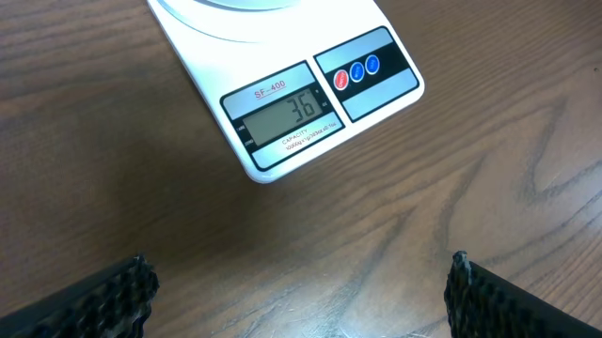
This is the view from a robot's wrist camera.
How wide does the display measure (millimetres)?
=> 20
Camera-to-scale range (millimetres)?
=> 211
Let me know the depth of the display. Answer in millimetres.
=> 205
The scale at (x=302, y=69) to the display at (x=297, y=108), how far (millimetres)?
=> 29
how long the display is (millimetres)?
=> 50
